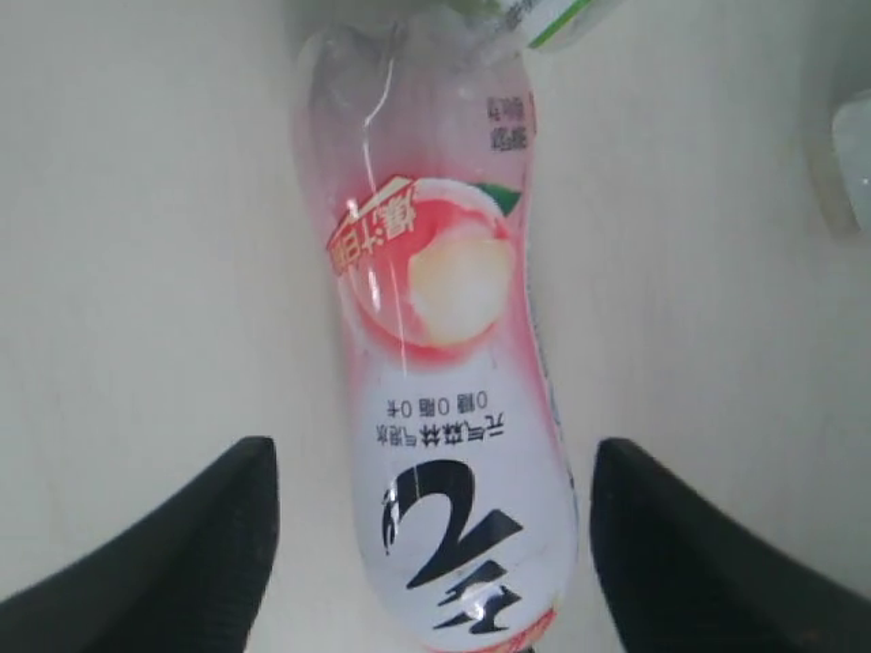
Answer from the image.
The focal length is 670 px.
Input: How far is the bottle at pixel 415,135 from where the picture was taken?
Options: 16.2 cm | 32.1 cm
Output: 16.2 cm
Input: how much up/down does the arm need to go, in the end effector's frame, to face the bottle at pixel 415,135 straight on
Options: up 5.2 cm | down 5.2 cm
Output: up 5.2 cm
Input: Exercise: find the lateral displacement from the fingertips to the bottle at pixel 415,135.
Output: left 0.3 cm
